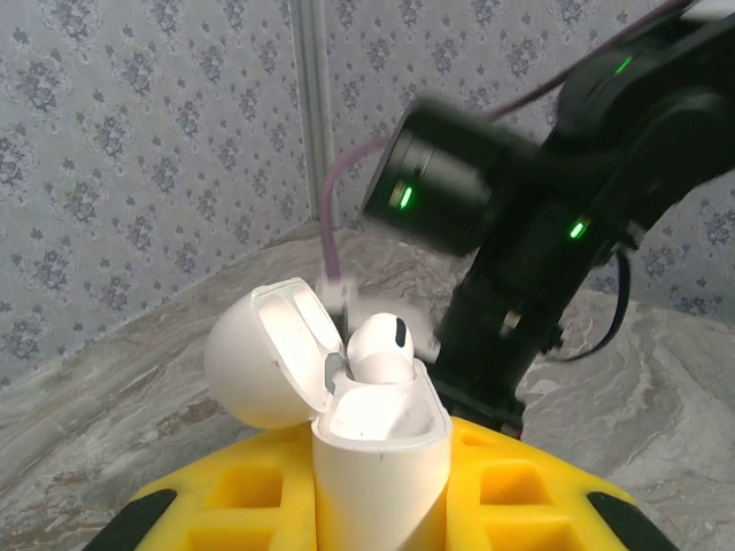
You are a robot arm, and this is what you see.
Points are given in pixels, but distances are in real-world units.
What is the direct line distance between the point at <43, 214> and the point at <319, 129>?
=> 491 millimetres
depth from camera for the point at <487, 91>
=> 677 millimetres
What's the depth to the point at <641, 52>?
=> 175 millimetres
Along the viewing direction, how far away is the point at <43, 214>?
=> 500 millimetres
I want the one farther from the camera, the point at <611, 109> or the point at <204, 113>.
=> the point at <204, 113>
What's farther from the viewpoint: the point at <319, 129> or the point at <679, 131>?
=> the point at <319, 129>
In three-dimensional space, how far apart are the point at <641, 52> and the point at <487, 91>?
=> 542 millimetres
